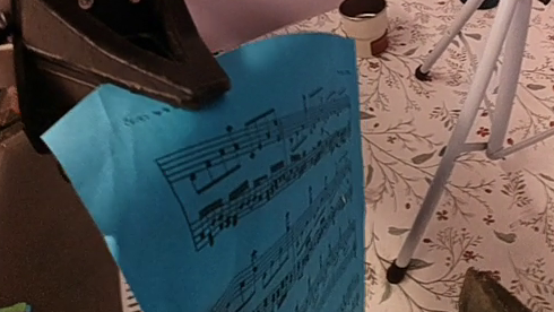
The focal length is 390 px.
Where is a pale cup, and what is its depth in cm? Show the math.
Location: (365, 22)
Edge pixels: (341, 27), (388, 23)
Size in the image = sqrt((388 - 341)^2 + (27 - 23)^2) = 47 px
Real size: about 7.2 cm
Depth = focal length * real size / size in the image = 390 * 7.2 / 47 = 59.7 cm
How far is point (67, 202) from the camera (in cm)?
51.0
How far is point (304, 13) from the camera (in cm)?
81.2
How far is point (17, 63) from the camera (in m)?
0.114
